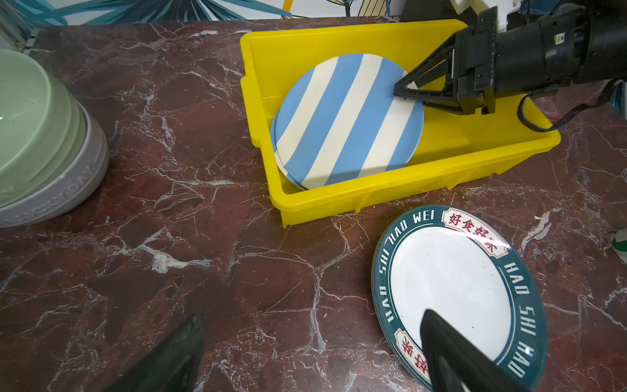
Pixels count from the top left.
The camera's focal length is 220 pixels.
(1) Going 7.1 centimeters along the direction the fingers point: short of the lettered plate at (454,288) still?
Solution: yes
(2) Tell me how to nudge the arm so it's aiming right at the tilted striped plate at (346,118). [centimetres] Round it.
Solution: right by 5, up by 4
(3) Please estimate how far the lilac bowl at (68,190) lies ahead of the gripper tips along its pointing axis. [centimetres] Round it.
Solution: 15
